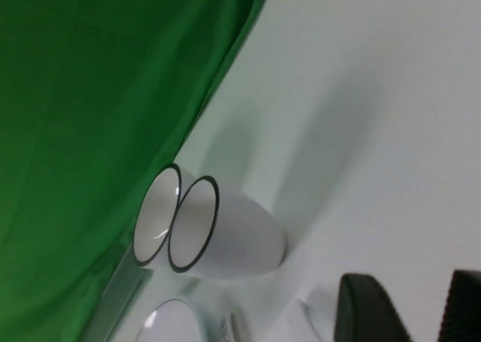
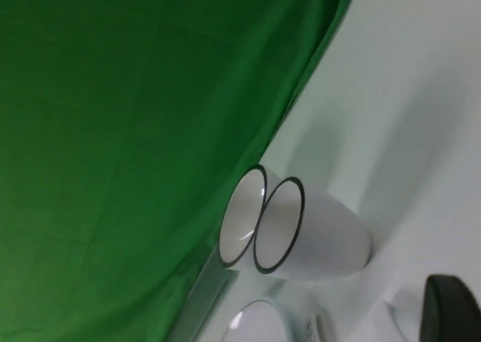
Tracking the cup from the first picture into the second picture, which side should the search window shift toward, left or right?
Right.
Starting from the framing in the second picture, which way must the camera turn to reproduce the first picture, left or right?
Right.
